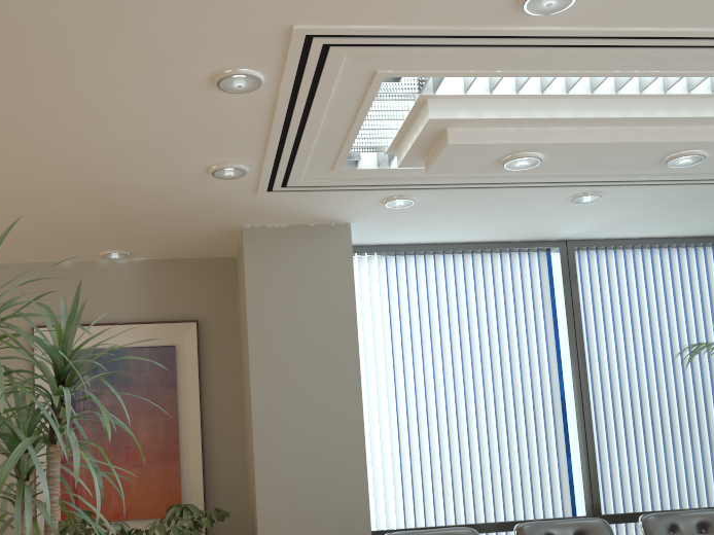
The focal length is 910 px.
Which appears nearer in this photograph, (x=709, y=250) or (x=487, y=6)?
(x=487, y=6)

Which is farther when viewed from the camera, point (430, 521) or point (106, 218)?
point (430, 521)

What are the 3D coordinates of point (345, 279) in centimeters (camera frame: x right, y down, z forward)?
(-9, 9, 660)

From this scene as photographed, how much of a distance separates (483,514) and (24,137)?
14.9 feet

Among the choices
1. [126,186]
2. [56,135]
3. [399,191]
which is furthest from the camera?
[399,191]

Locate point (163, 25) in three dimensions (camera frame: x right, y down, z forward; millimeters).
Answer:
(-771, -957, 3658)

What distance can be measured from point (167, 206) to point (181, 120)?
1.45 m

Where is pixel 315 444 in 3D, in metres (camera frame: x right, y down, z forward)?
(-0.29, 1.25, 6.29)

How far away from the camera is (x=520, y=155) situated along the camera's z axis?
4.91 metres

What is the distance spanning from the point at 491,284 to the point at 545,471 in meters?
1.59

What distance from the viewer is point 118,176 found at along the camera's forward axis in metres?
5.34

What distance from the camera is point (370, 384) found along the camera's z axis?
7232 millimetres

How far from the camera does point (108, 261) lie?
725 centimetres

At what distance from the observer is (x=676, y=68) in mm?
4470

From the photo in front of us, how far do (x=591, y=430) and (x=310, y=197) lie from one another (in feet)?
10.3

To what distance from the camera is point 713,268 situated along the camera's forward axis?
800 centimetres

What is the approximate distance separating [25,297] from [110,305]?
0.67m

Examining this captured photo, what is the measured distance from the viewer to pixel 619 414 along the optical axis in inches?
297

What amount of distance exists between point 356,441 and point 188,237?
6.44 ft

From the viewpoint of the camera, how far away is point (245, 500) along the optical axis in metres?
7.01

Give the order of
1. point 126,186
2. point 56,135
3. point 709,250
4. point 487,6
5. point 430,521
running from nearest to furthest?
point 487,6 < point 56,135 < point 126,186 < point 430,521 < point 709,250

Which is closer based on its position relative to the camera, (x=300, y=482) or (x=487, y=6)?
(x=487, y=6)

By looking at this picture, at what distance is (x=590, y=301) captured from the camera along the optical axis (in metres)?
7.73
